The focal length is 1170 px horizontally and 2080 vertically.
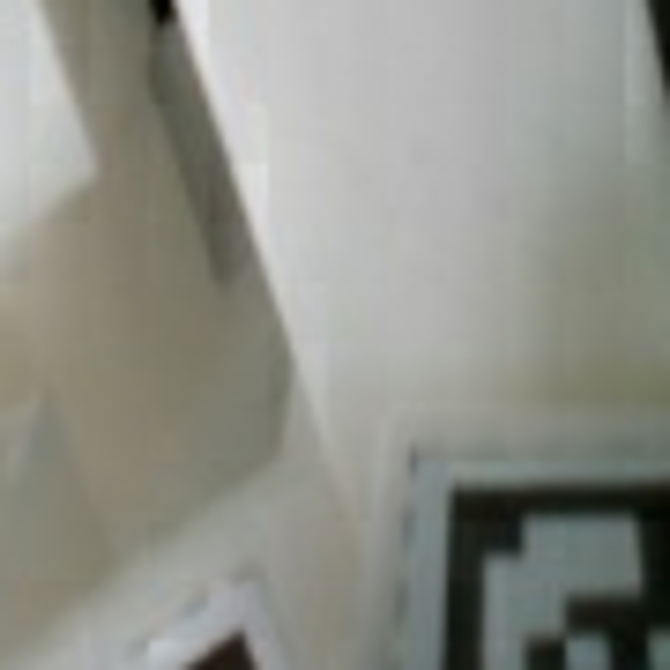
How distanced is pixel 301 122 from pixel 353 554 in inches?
0.81

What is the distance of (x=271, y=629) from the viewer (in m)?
0.10

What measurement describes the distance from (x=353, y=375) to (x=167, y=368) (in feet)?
0.25

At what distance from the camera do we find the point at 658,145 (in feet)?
0.28

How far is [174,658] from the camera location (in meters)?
0.10

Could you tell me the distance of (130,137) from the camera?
16.6cm

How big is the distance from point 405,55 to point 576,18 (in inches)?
0.49

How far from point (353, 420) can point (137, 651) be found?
0.02m

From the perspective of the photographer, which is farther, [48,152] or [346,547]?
[48,152]

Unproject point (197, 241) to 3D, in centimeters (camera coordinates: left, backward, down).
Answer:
(1.9, -17.4, -0.8)

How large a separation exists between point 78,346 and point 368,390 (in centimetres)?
8.0

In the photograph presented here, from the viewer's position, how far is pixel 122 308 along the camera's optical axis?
162mm

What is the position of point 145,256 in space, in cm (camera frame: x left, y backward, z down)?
(2.5, -16.4, -0.6)

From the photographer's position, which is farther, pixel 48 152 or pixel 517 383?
pixel 48 152

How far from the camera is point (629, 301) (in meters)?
0.09

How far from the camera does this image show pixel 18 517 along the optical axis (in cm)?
12.0

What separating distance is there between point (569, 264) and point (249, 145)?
0.080 feet

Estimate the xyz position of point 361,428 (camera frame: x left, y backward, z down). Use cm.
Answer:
(-0.2, -9.2, 0.4)

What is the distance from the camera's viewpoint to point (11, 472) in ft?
0.39

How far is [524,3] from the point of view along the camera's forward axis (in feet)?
0.27
